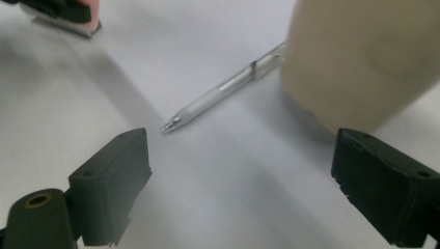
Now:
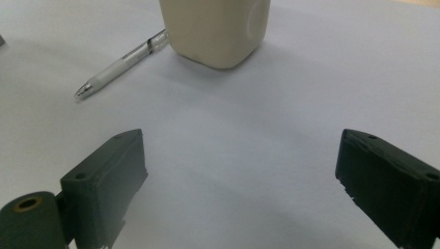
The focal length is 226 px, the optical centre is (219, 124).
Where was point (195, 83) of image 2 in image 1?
[300, 146]
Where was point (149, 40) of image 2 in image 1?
[254, 64]
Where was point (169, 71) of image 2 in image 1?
[270, 115]
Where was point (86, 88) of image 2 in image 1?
[174, 121]
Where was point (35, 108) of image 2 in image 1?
[121, 128]
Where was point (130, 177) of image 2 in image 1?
on the gripper
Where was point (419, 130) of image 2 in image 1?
out of view
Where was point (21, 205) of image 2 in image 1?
on the gripper
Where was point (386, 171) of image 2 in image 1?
on the gripper
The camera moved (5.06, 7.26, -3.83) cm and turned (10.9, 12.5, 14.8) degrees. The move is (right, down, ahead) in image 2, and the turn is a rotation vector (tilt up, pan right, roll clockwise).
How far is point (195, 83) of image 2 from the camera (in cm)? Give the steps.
Same point in image 1: (300, 146)
Lens distortion: small
With the camera's turn undone = (300, 146) rotated by (-10.9, -12.5, -14.8) degrees = (258, 173)
Shift in y = 173 − 83 = 90 px
Pixels from centre = 173 − 124 = 49 px
Depth = (focal length × move down − pixels from centre × move ahead) ÷ shift = (226 × 7.26 − 49 × (-3.83)) ÷ 90 = (1640.76 − (-187.67)) ÷ 90 = 1828.43 ÷ 90 = 20.3 cm
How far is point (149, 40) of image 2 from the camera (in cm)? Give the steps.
Same point in image 1: (254, 64)
Lens distortion: small
With the camera's turn undone = (254, 64) rotated by (-10.9, -12.5, -14.8) degrees = (194, 108)
Shift in y = 108 − 40 = 68 px
Pixels from centre = 108 − 124 = -16 px
Depth = (focal length × move down − pixels from centre × move ahead) ÷ shift = (226 × 7.26 − (-16) × (-3.83)) ÷ 68 = (1640.76 − 61.28) ÷ 68 = 1579.48 ÷ 68 = 23.2 cm
